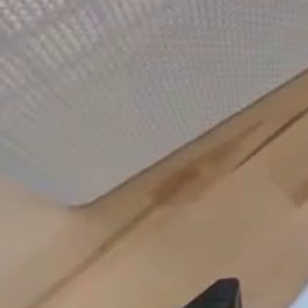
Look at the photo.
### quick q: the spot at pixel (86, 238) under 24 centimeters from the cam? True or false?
false

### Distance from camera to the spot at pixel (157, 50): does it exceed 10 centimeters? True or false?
true

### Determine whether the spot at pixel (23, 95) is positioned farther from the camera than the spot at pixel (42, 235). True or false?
false

